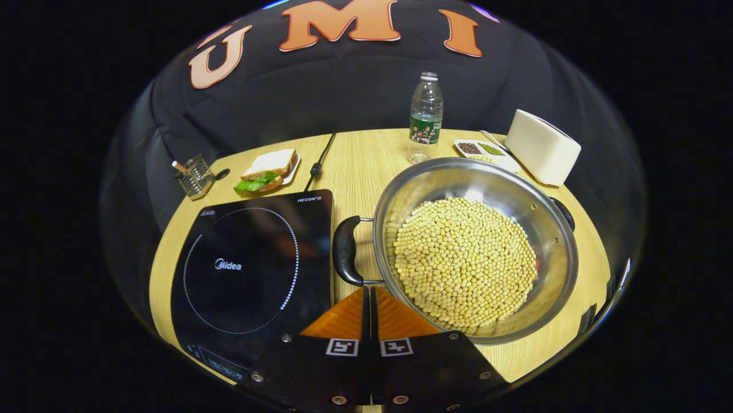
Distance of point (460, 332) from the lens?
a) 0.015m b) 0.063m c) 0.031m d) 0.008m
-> b) 0.063m
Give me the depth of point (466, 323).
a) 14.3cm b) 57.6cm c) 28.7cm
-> a) 14.3cm
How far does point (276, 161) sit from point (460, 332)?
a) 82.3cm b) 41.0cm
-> b) 41.0cm
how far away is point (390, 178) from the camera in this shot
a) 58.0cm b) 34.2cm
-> b) 34.2cm
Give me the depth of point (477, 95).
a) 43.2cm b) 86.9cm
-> a) 43.2cm
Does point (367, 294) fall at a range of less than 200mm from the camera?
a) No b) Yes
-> b) Yes
